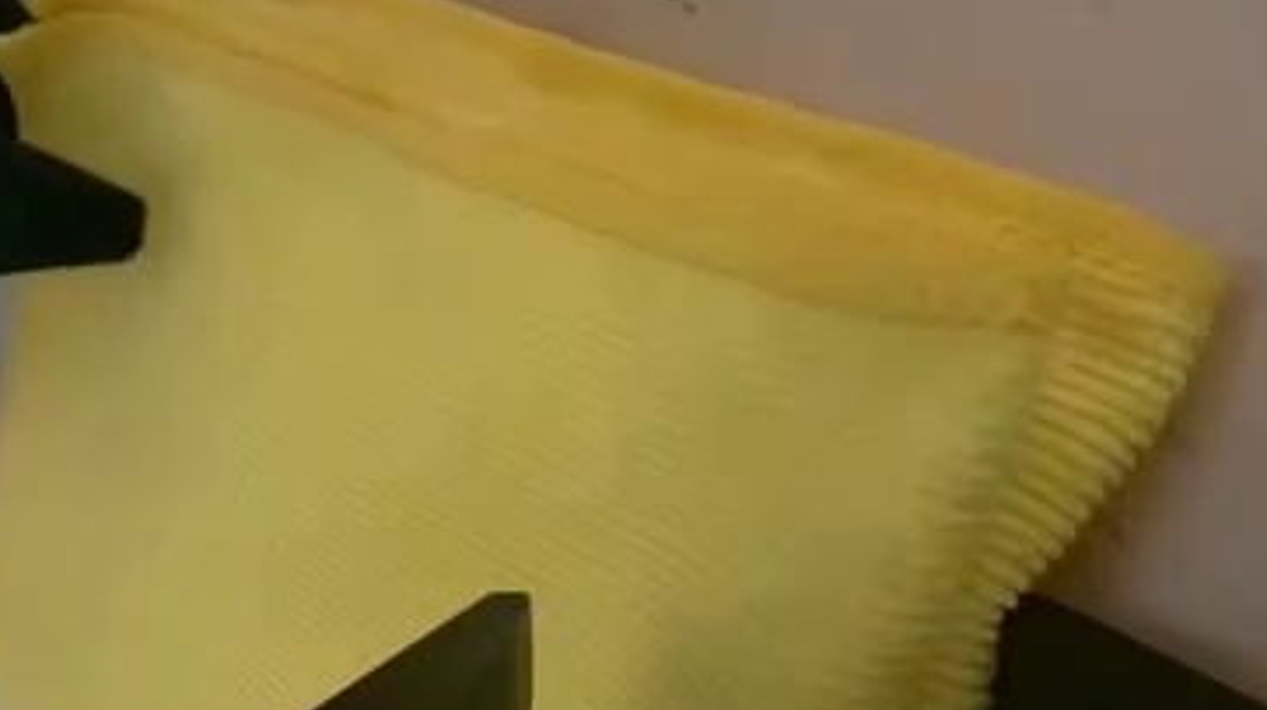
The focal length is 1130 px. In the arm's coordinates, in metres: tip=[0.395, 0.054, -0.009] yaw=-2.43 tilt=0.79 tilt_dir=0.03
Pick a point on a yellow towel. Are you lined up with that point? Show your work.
Yellow towel: at (593, 334)
Spot straight below the gripper: (790, 630)
Error right in the picture ≈ -0.026 m
Error up in the picture ≈ 0.033 m
Picture right, in the arm's axes = (cos(yaw), sin(yaw)) = (cos(-2.43), sin(-2.43)) = (-0.757, -0.653)
Picture up, in the arm's axes = (-sin(yaw), cos(yaw)) = (0.653, -0.757)
Move = error right × picture right + error up × picture up = -0.026 × (-0.757, -0.653) + 0.033 × (0.653, -0.757) = (0.041, -0.008) m
Goal = tip + move = (0.395, 0.054) + (0.041, -0.008) = (0.436, 0.046) m
Length of the move = √(0.041² + (-0.008)²) = 0.042 m
Lined up (within 0.02 m)? 0.042 ≥ 0.02, so no
